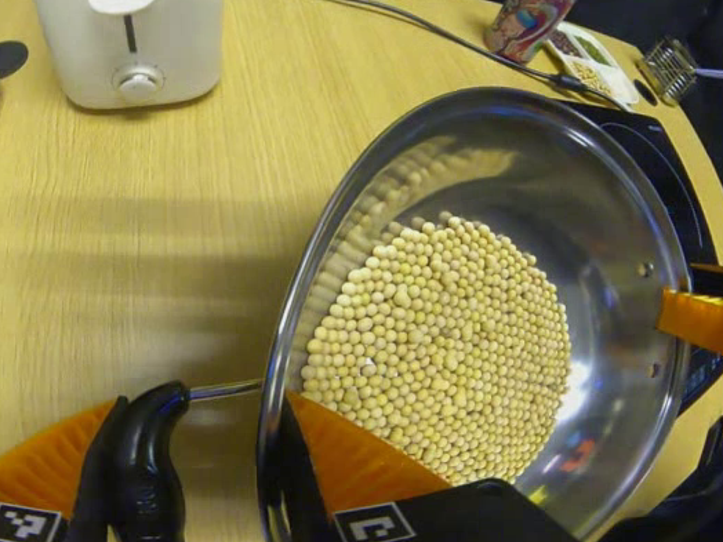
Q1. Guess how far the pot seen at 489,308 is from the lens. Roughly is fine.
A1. around 236 mm

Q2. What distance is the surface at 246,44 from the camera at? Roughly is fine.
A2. around 327 mm

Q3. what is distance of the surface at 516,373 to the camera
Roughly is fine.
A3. around 235 mm

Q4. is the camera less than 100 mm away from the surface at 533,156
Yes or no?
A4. no

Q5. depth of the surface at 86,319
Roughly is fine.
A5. around 214 mm

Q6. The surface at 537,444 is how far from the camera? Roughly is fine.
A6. around 234 mm

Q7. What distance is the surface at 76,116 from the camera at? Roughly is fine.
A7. around 252 mm

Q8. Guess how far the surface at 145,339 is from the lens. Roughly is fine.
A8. around 223 mm

